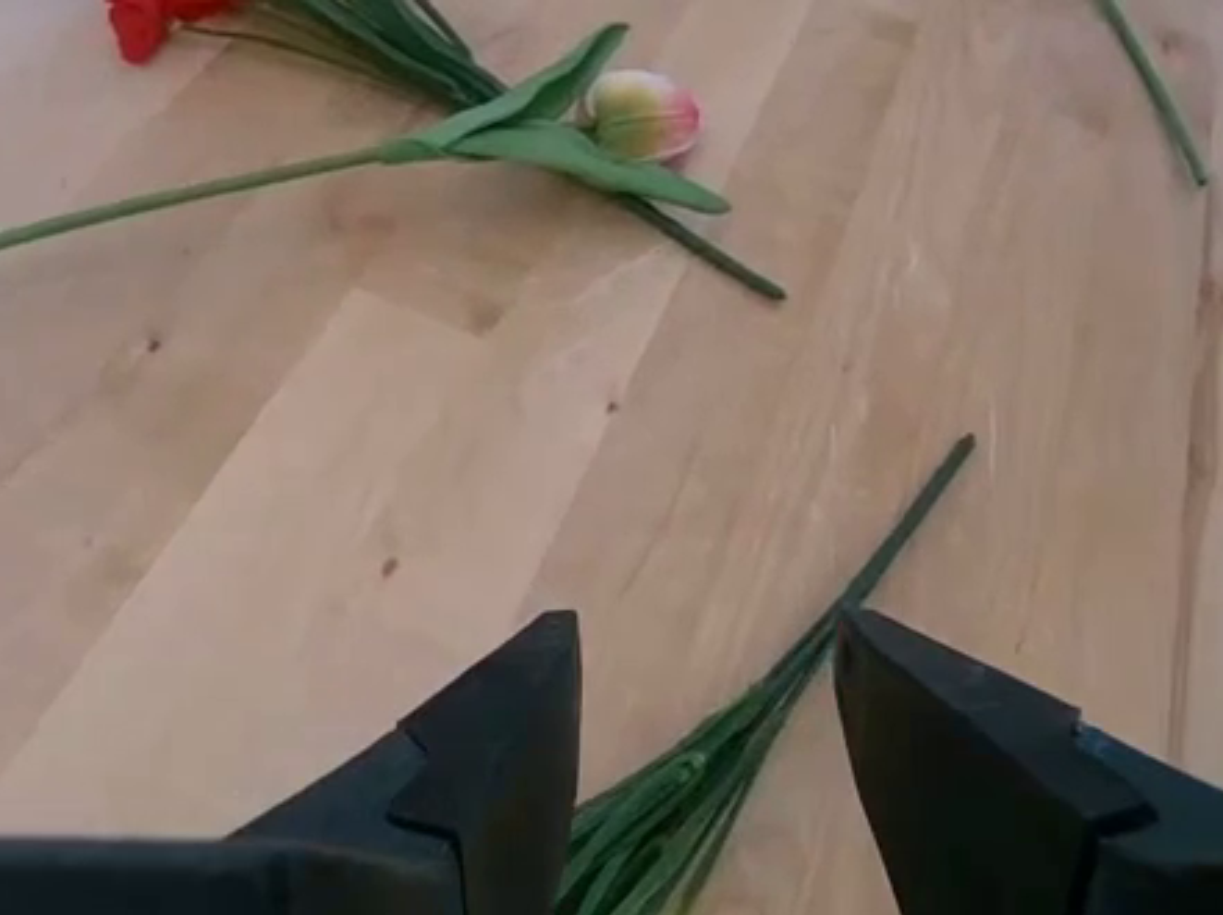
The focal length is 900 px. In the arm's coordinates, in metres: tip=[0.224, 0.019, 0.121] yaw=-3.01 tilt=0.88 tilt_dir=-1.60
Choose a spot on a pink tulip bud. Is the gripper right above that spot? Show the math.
Pink tulip bud: at (636, 109)
Spot straight below the gripper: (565, 843)
Gap right in the picture: about 0.012 m
Gap up in the picture: about 0.233 m
Picture right, in the arm's axes = (cos(yaw), sin(yaw)) = (cos(-3.01), sin(-3.01)) = (-0.991, -0.131)
Picture up, in the arm's axes = (-sin(yaw), cos(yaw)) = (0.131, -0.991)
Move = gap right * picture right + gap up * picture up = 0.012 * (-0.991, -0.131) + 0.233 * (0.131, -0.991) = (0.019, -0.232) m
New position = tip + move = (0.224, 0.019) + (0.019, -0.232) = (0.243, -0.213) m
Distance to move = sqrt(0.019^2 + (-0.232)^2) = 0.233 m
Lined up (within 0.02 m)? 0.233 >= 0.02, so no
